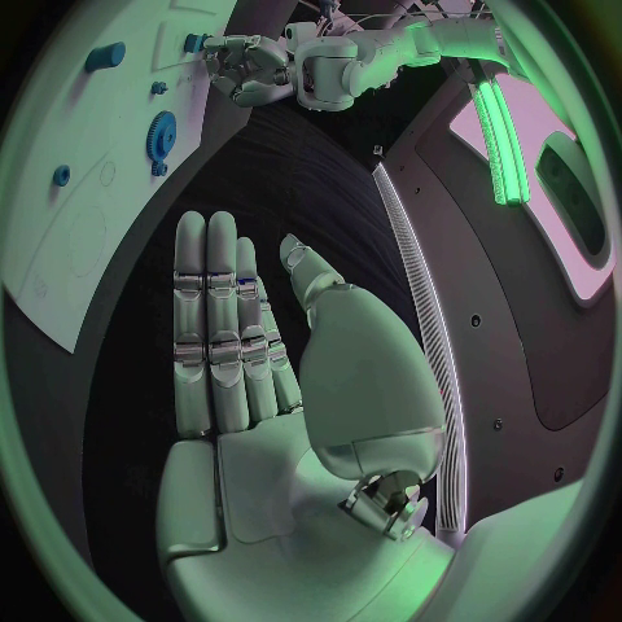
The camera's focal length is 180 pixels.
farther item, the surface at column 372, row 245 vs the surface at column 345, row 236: The surface at column 372, row 245
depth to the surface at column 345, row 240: 1.23 m
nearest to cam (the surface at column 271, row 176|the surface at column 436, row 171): The surface at column 271, row 176
